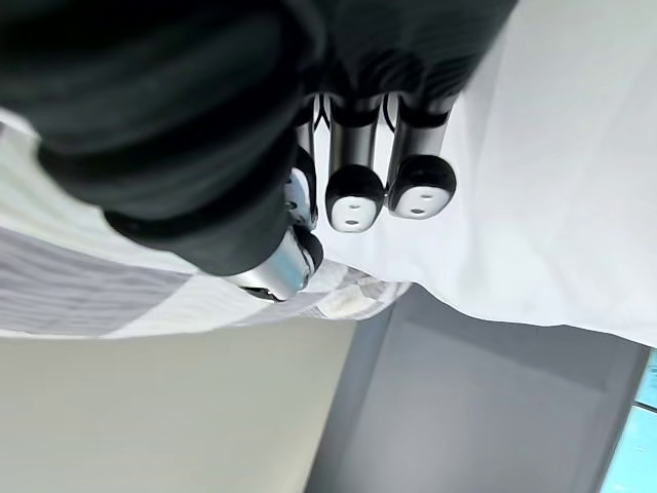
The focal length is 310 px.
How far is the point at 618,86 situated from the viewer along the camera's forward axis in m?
0.121

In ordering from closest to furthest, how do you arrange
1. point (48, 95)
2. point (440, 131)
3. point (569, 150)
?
point (48, 95), point (440, 131), point (569, 150)

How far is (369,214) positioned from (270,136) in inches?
2.58

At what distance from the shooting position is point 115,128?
0.044 m

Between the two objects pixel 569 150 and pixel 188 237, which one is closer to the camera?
pixel 188 237

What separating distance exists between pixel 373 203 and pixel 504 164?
0.324ft

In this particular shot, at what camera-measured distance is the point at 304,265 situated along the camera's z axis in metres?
0.115

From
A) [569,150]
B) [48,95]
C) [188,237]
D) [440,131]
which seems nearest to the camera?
[48,95]

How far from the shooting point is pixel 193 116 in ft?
0.150

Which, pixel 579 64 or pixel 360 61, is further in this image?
pixel 579 64

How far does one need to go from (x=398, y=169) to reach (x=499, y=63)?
7.3 centimetres

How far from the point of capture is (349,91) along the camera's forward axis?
0.261 ft

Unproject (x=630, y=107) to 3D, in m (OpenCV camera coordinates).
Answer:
(0.129, -0.063, 0.125)

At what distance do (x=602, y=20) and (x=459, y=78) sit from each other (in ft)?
0.245

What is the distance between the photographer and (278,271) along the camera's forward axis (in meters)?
0.101

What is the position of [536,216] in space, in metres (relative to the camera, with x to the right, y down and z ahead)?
(0.126, -0.025, 0.180)

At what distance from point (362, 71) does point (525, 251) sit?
185 mm

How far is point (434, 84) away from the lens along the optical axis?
81 millimetres

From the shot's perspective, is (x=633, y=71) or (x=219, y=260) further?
(x=633, y=71)

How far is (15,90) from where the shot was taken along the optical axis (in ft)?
0.127

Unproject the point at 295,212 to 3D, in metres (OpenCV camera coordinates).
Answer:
(-0.009, -0.017, 0.112)

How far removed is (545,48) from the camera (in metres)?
0.118

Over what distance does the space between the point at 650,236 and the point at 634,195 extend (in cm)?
2.7
